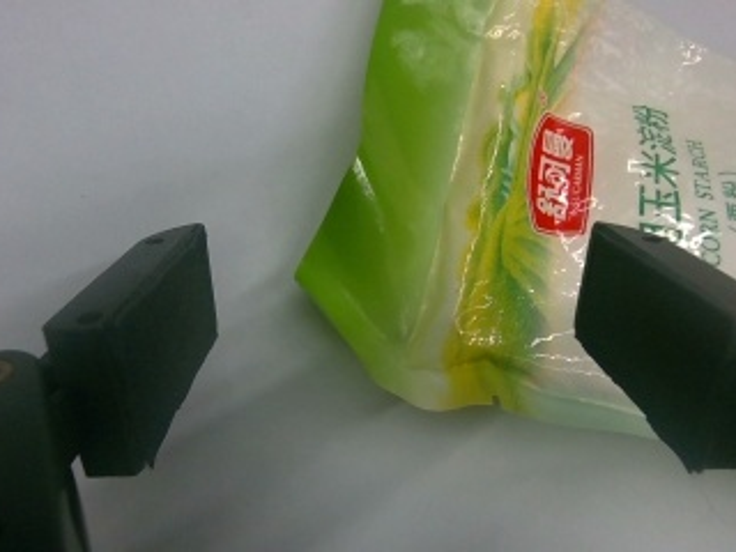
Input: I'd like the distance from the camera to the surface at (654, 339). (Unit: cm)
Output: Approx. 8.3 cm
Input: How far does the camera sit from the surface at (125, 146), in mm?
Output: Approx. 126 mm
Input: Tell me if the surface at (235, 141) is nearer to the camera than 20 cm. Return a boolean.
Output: True
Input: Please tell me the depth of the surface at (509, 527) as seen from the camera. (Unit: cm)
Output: Approx. 12.1 cm
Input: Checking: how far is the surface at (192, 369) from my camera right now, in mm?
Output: Approx. 92 mm
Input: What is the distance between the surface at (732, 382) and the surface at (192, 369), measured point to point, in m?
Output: Approx. 0.086 m
